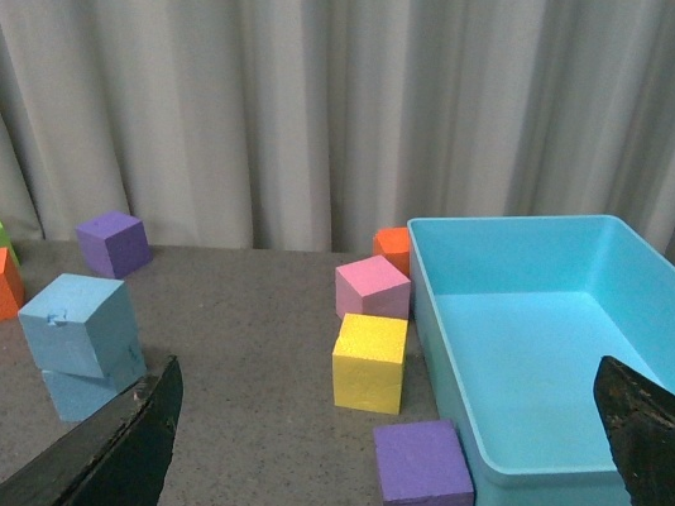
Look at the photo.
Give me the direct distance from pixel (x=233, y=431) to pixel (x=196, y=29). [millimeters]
approx. 431 millimeters
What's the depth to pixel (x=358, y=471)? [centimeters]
approx. 39.8 centimeters
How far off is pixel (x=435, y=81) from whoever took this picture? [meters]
approx. 0.633 meters
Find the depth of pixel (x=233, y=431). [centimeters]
approx. 43.1 centimeters
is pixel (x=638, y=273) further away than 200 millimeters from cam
yes
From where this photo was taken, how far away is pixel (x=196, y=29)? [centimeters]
approx. 56.4 centimeters
